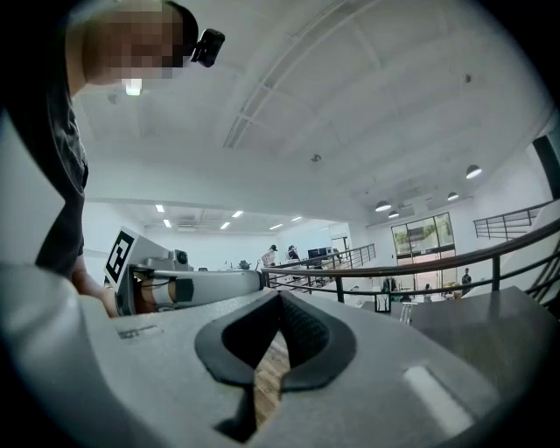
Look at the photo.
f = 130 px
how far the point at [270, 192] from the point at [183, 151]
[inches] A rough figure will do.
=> roughly 77 in
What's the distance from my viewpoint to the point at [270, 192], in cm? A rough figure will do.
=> The point at [270, 192] sits about 288 cm away.
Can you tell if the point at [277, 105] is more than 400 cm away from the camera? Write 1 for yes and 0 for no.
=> 0
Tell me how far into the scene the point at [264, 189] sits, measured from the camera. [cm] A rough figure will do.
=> 281 cm.
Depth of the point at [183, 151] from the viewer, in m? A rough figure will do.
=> 1.92 m from the camera.
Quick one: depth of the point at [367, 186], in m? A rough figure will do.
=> I'd say 4.48 m.
